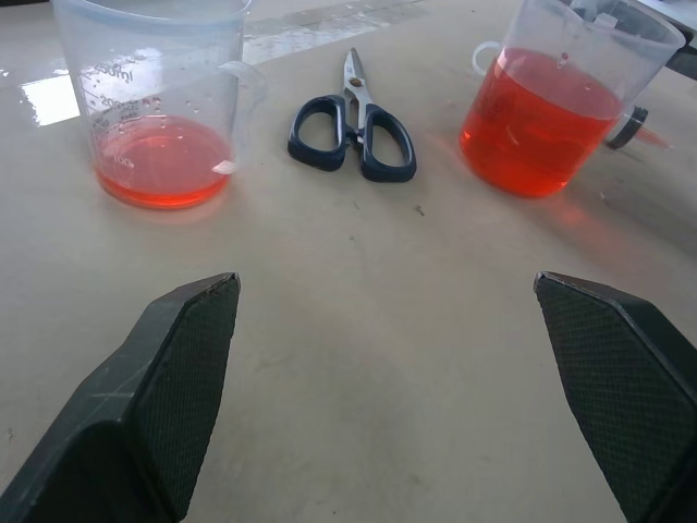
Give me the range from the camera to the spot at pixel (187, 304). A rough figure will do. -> ~0.08m
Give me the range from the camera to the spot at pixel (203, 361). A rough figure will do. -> ~0.08m
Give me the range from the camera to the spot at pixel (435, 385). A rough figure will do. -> ~0.16m
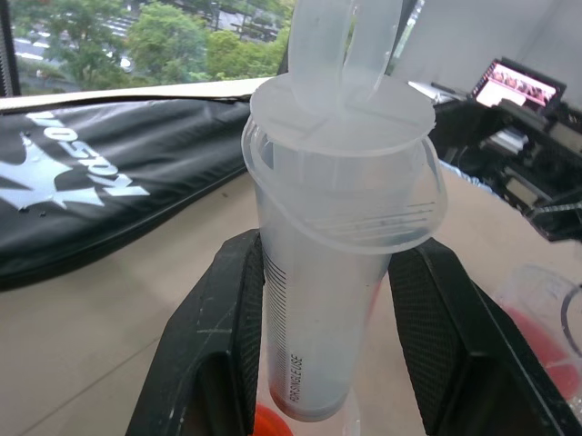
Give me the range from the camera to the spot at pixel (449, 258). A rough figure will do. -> ~0.08m
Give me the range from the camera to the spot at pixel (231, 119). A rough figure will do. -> ~0.48m
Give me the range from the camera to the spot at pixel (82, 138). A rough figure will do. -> ~0.35m
